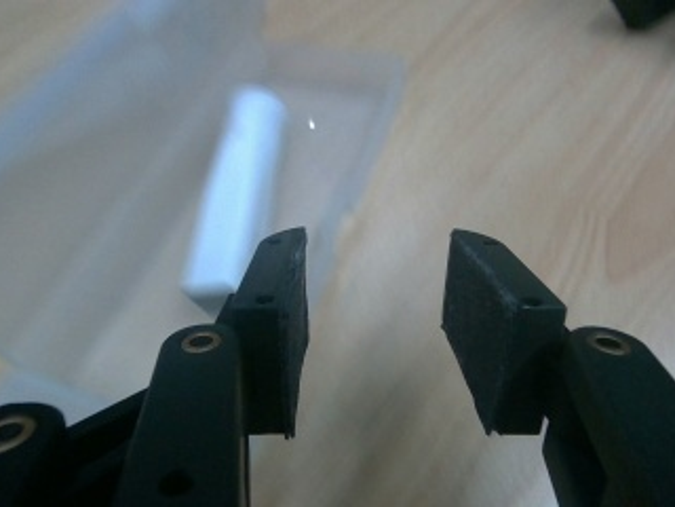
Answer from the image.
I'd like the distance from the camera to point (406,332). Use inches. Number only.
6.0
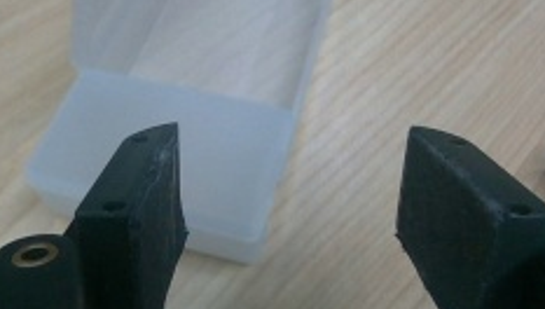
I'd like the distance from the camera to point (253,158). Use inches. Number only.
5.7
